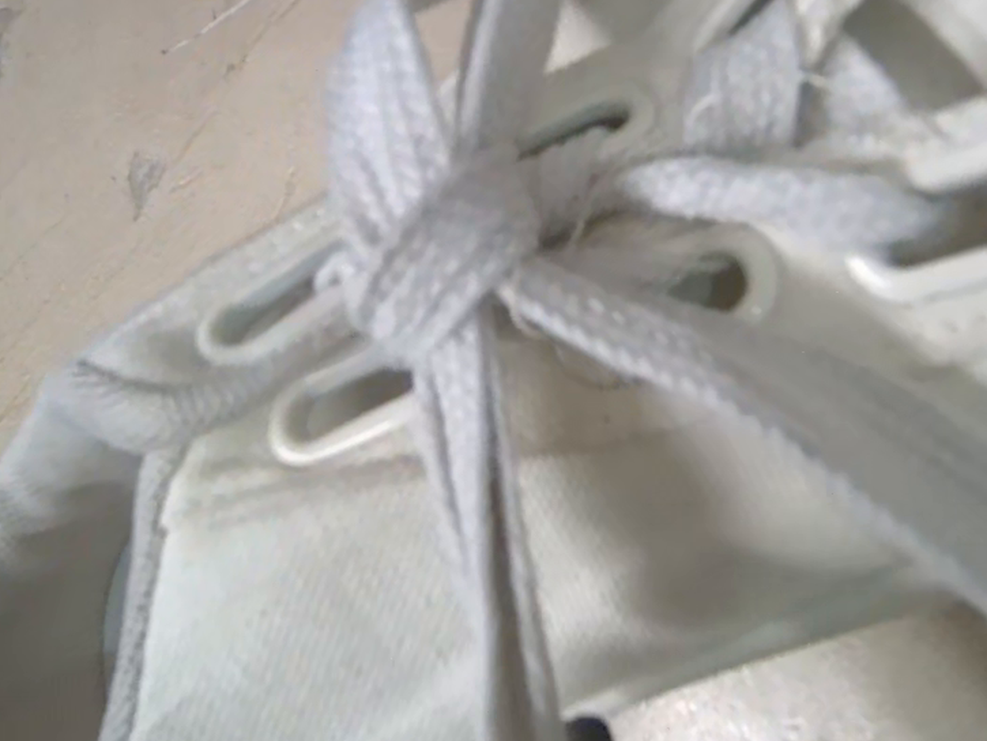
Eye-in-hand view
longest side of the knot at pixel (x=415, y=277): 2.0cm
